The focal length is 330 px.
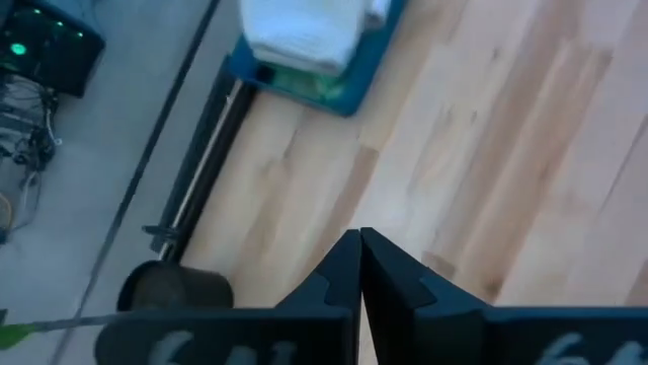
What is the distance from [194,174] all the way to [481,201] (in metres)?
0.405

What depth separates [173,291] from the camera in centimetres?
37.9

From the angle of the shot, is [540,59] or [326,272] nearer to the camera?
[326,272]

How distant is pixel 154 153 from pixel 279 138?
171.2 cm

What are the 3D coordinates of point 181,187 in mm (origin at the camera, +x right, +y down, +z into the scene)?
(-227, 2, 511)

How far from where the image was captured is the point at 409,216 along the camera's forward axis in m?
0.373

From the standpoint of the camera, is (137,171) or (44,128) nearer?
(137,171)

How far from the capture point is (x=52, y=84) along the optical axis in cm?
220.1

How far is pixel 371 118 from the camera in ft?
1.364

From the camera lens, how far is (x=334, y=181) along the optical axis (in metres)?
0.421

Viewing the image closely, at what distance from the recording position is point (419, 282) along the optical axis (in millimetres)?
68

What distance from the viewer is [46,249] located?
7.282 feet

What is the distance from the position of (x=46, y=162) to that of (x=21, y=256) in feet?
2.245

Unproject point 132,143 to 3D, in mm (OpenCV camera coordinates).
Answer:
(-1210, -263, 2023)

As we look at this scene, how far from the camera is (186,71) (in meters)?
1.908

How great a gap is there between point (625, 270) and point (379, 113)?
0.287 meters

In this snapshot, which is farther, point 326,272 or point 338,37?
point 338,37

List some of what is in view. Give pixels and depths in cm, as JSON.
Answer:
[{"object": "green towel", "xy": [303, 83], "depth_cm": 43.8}]
